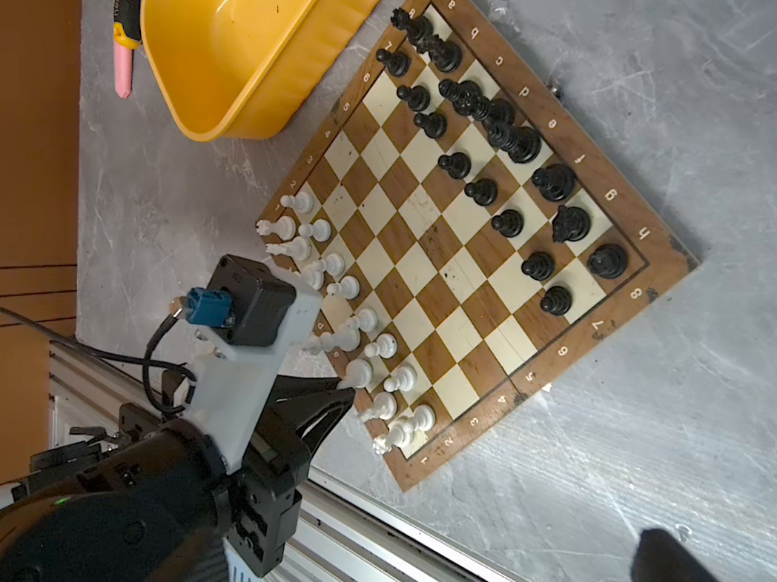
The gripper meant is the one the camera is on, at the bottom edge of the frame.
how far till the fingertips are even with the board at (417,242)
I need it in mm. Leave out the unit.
248
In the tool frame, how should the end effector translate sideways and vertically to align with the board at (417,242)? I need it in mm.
4 left, 49 down
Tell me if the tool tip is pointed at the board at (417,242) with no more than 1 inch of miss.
nope
